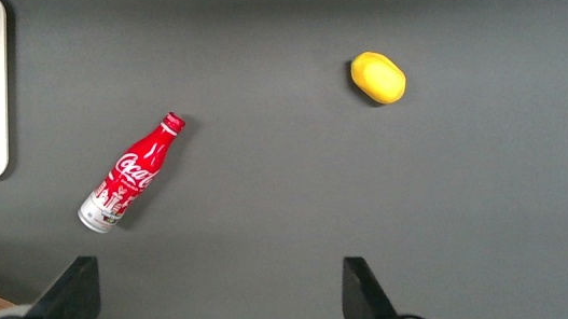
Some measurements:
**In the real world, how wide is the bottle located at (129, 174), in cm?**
5.3

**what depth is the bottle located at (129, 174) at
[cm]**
55.7

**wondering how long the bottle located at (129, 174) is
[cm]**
19.3

